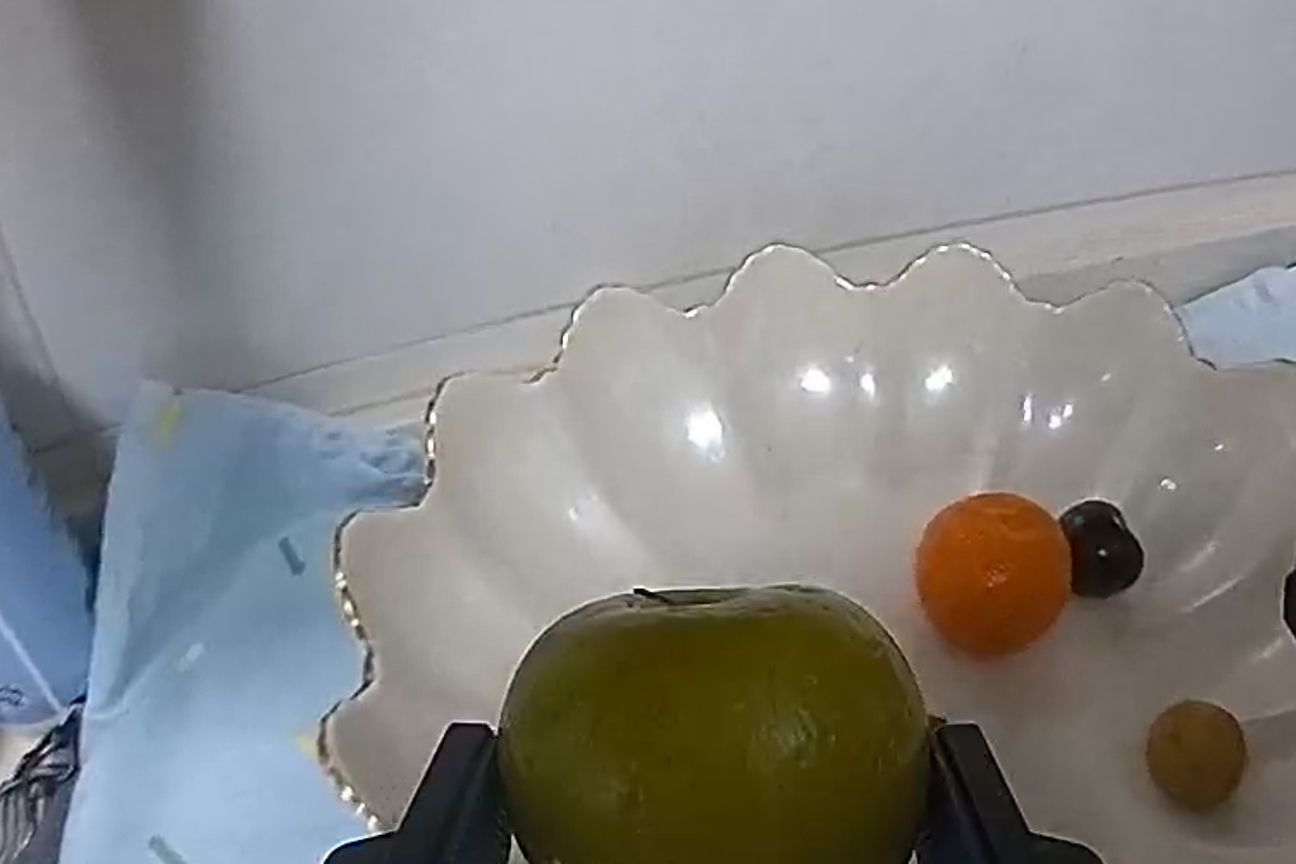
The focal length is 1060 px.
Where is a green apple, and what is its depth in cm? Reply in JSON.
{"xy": [708, 756], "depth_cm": 9.5}
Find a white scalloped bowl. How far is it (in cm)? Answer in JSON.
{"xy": [785, 431], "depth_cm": 34.5}
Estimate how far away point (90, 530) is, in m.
0.31
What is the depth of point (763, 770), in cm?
9.5
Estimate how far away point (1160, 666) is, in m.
0.28
